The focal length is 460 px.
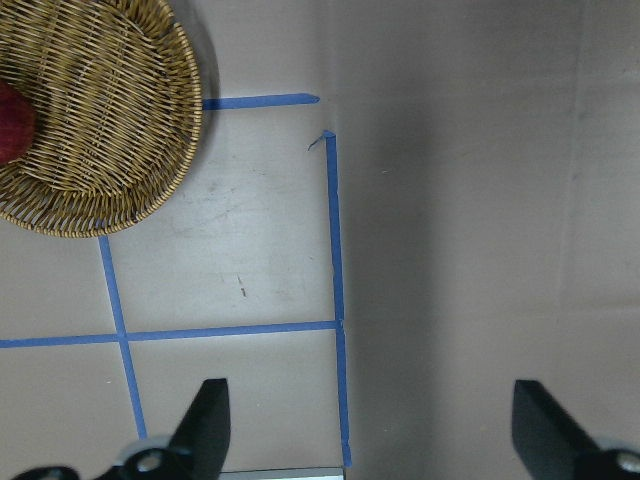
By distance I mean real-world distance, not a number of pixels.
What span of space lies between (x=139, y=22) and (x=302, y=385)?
1.308ft

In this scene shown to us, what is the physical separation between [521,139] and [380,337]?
250mm

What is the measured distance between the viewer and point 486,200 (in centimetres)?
46.8

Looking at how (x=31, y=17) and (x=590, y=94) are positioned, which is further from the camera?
(x=590, y=94)

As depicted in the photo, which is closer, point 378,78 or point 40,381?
point 378,78

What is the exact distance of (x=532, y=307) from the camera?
0.502 metres

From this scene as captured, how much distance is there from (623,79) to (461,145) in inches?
6.48

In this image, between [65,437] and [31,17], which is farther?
[65,437]

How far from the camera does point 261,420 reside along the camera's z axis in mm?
534

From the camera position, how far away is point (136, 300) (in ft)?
1.603

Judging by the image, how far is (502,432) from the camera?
0.546 metres

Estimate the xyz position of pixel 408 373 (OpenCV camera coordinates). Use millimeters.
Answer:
(94, 151, 520)

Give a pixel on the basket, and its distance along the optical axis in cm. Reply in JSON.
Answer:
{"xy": [101, 111], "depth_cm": 43.0}

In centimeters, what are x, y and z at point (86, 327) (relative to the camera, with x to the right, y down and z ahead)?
(-25.6, 9.5, 49.6)

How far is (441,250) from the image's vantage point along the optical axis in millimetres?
481

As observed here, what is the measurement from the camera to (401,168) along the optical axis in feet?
1.500

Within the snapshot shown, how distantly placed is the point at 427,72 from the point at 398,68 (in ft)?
0.091

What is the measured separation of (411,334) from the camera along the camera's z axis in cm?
50.7
